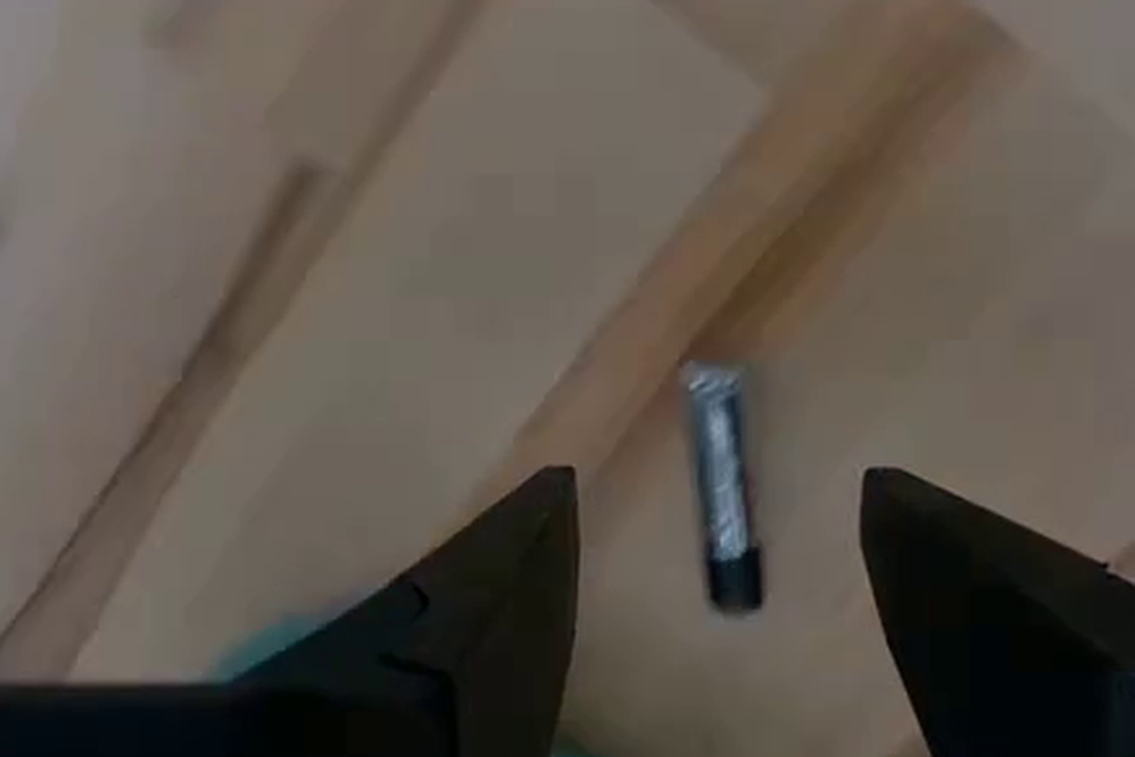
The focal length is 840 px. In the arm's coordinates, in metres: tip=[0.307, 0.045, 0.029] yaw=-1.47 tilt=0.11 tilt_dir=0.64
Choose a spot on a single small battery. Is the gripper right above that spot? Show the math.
Single small battery: pixel (721, 486)
Where the gripper would land: (716, 444)
Error right in the picture ≈ 0.001 m
Error up in the picture ≈ -0.007 m
Picture right, in the arm's axes = (cos(yaw), sin(yaw)) = (cos(-1.47), sin(-1.47)) = (0.101, -0.995)
Picture up, in the arm's axes = (-sin(yaw), cos(yaw)) = (0.995, 0.101)
Move = error right · picture right + error up · picture up = 0.001 · (0.101, -0.995) + (-0.007) · (0.995, 0.101) = (-0.007, -0.002) m
Target = tip + move = (0.307, 0.045) + (-0.007, -0.002) = (0.300, 0.043) m
Length of the move = √((-0.007)² + (-0.002)²) = 0.007 m
Lined up (within 0.02 m)? 0.007 < 0.02, so yes
